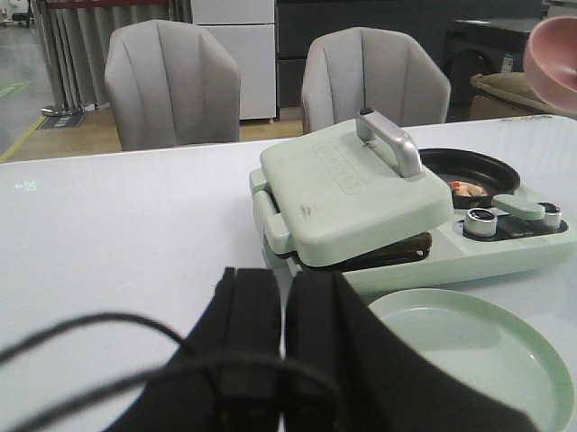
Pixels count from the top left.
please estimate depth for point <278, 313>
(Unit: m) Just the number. 0.094
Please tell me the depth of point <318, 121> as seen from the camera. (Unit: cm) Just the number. 136.9
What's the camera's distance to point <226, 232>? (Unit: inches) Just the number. 24.4
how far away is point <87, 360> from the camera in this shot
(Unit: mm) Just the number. 418
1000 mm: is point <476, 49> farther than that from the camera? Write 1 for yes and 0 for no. 1
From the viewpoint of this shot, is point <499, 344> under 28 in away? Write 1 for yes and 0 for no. 1
